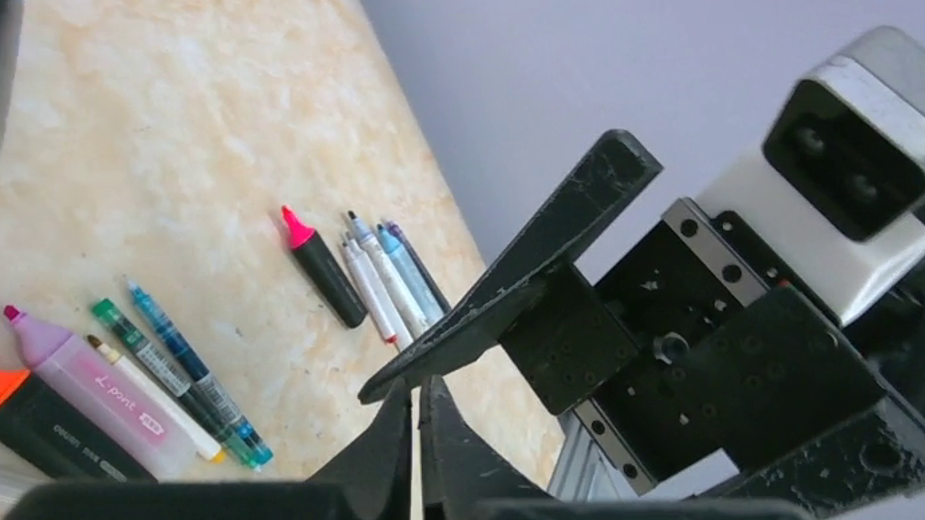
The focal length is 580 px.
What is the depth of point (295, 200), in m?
0.42
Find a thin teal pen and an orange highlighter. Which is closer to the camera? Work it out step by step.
Thin teal pen: pixel (242, 441), depth ≈ 31.1 cm
Orange highlighter: pixel (22, 413), depth ≈ 22.1 cm
Depths: 22.1 < 31.1
Closer to the camera: orange highlighter
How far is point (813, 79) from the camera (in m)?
0.14
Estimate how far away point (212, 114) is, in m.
0.38
